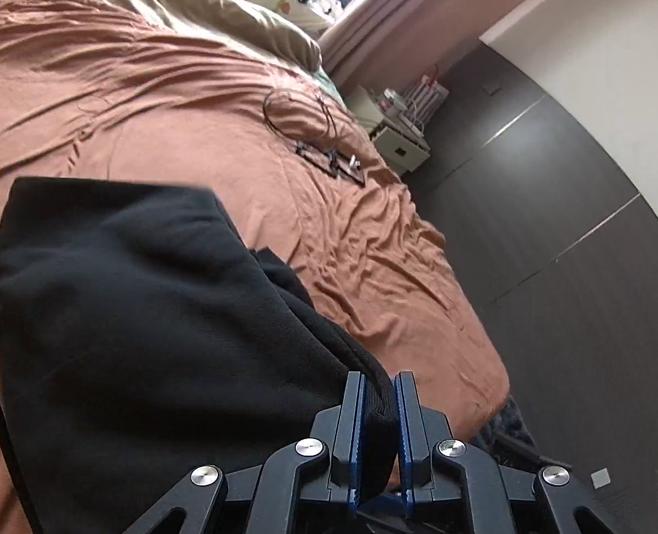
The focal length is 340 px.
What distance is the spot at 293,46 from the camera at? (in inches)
~39.4in

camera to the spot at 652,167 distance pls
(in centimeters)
~90.6cm

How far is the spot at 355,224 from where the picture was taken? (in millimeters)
~649mm

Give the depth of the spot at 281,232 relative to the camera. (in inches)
~19.2in

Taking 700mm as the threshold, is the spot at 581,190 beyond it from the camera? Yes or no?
Yes

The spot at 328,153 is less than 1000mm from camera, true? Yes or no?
Yes

